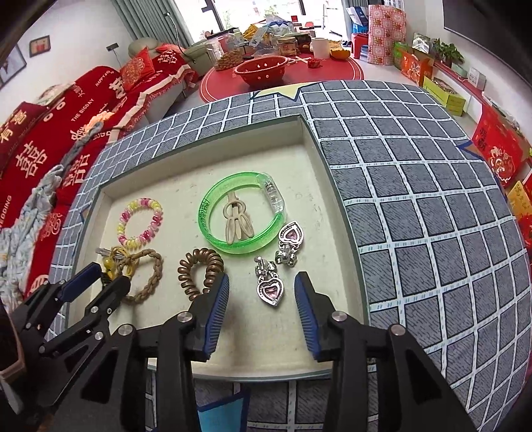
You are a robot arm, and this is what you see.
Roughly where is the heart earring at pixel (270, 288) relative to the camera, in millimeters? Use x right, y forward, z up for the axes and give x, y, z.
[7, 137, -43]
